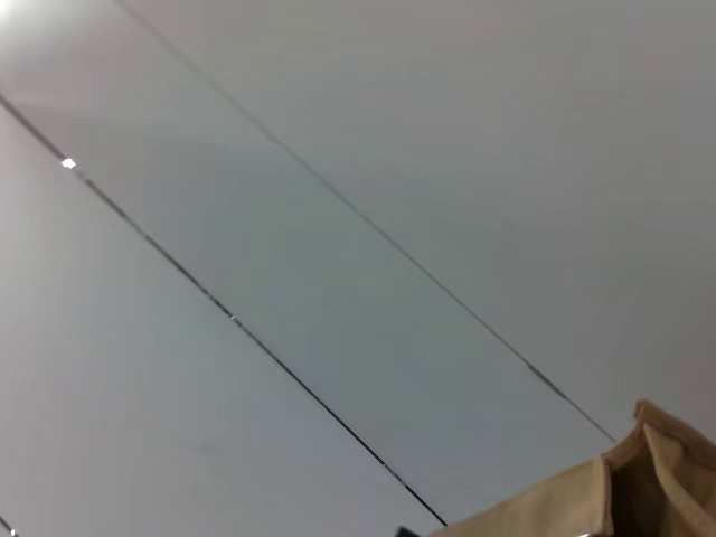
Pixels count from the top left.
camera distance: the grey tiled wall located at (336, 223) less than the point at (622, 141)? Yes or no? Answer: No.
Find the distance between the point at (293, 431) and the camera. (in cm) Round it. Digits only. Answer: 99
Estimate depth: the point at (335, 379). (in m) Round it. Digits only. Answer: 0.97
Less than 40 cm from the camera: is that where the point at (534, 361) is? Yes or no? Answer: No.
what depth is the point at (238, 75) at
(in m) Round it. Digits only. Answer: 0.75
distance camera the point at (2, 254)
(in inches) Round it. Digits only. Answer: 39
